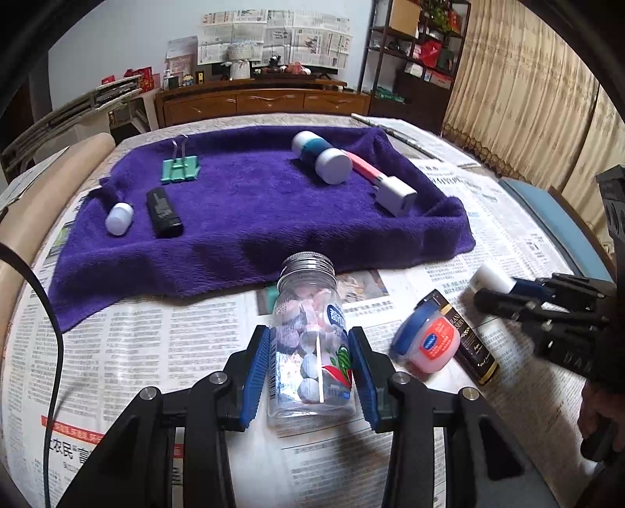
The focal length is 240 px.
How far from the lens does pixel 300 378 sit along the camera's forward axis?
8.6 centimetres

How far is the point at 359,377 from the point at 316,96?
215.6 cm

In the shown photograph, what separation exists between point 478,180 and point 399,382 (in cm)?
45.0

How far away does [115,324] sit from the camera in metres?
0.119

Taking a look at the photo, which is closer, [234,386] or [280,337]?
[234,386]

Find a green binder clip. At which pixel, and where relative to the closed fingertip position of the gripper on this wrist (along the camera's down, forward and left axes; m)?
(180,168), offset (-0.147, 0.087, 0.140)

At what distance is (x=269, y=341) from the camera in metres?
0.108

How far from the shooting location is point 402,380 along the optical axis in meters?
0.073

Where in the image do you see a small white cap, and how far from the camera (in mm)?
[119, 219], 155 mm

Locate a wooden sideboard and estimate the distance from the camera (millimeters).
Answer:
[258, 102], 1556 millimeters

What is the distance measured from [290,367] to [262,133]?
0.278 meters

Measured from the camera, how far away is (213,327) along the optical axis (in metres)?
0.130

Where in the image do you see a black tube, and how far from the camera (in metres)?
[164, 213], 0.169 metres

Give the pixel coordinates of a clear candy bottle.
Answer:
[309,332]

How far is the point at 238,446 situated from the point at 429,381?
111 mm

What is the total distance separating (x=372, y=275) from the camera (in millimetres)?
167

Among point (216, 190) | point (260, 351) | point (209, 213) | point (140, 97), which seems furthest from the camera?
point (140, 97)

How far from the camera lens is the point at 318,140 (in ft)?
0.761

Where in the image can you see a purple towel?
(254, 219)

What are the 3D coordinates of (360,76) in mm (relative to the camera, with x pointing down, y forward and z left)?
(-1983, 1798, -525)

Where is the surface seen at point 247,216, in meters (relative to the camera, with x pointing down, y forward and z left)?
(-0.045, 0.189, 0.050)

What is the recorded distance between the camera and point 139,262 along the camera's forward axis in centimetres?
11.6

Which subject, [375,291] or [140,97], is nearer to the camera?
[375,291]
